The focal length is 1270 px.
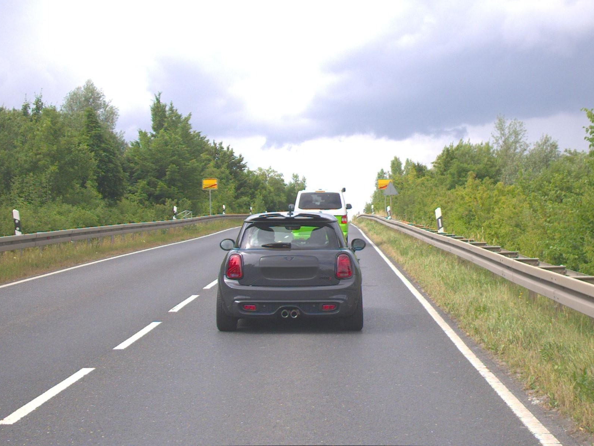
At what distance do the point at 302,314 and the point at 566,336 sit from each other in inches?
138

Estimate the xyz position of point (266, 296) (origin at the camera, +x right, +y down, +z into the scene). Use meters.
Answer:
(-0.34, 0.82, 14.28)

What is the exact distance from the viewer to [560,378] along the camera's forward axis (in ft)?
33.3

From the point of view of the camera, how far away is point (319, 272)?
47.4ft

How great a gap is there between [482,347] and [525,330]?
29.6 inches

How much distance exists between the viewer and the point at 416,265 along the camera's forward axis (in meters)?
29.7

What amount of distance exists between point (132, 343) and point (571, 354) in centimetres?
513

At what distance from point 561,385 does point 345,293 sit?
14.8ft

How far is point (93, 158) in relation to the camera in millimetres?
50137

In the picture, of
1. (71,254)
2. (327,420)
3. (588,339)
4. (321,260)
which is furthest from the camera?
(71,254)

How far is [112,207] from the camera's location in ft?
160

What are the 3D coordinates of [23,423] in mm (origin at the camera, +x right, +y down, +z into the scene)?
(-1906, 1384, 8906)

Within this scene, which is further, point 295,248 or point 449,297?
point 449,297

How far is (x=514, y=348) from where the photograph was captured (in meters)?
12.7

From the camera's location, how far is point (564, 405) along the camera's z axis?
951 cm

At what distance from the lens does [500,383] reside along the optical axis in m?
11.0

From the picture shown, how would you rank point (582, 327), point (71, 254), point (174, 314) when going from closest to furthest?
point (582, 327)
point (174, 314)
point (71, 254)

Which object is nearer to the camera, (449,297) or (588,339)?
(588,339)

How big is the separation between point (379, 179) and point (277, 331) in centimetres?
6426

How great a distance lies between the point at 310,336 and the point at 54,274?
469 inches

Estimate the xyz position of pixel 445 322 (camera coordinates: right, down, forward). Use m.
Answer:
(1.92, 1.27, 16.42)

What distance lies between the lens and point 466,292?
748 inches

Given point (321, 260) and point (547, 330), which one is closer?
point (547, 330)
